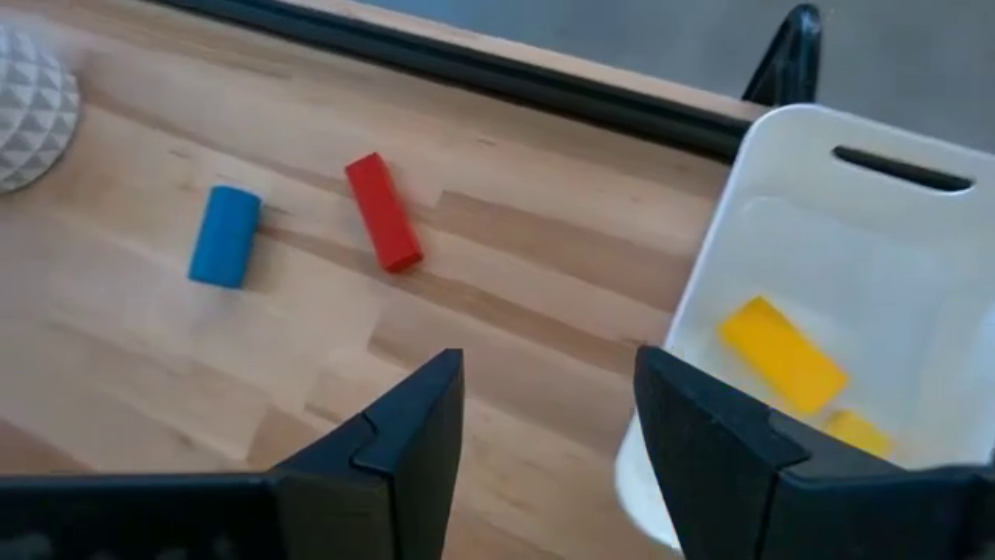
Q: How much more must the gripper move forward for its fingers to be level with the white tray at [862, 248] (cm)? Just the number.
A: 17.7
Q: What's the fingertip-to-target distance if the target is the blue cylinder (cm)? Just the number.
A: 28.3
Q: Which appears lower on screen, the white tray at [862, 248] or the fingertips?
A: The fingertips
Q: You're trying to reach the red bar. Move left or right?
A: left
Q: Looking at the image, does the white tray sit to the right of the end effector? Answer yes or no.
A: Yes
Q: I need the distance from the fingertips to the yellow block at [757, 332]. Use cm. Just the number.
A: 20.6
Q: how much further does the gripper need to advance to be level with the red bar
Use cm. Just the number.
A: 21.2
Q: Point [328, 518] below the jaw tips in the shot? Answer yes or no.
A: Yes
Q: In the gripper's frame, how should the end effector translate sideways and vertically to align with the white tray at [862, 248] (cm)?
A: right 19.2; down 2.6
